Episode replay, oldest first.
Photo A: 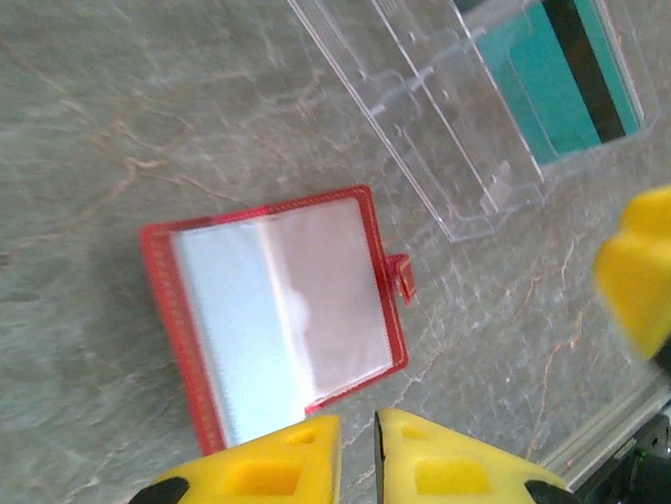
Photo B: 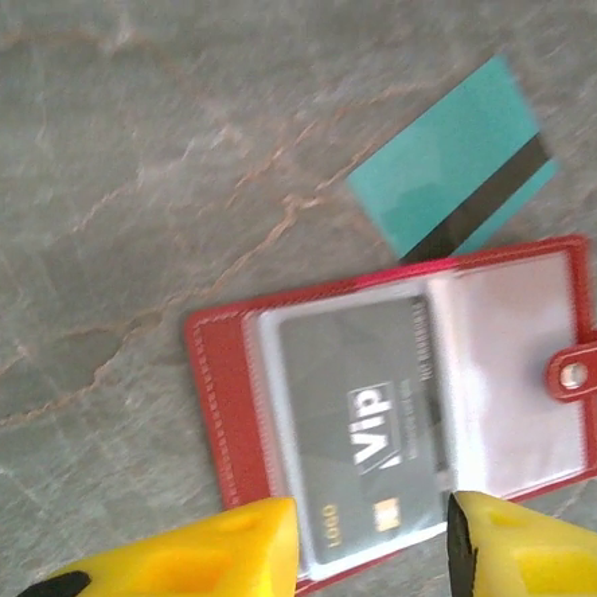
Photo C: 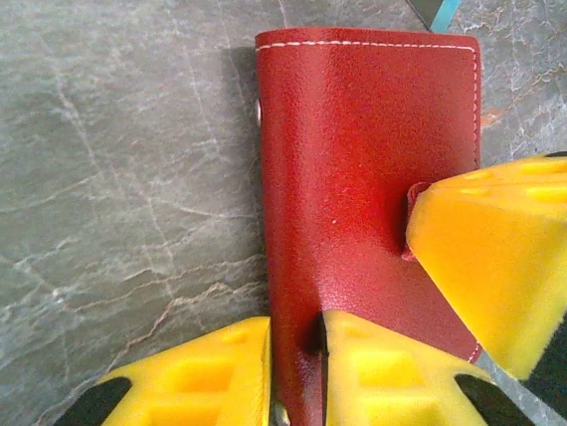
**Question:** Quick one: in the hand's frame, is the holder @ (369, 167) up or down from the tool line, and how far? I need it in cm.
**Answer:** On the wrist cam picture, the holder @ (369, 167) is away from where the fingers aim, vertically, by 4 cm up.

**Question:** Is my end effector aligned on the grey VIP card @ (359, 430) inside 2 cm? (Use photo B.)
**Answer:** no

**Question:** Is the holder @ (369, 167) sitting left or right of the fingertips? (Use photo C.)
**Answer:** To center on the holder @ (369, 167), the arm must translate right.

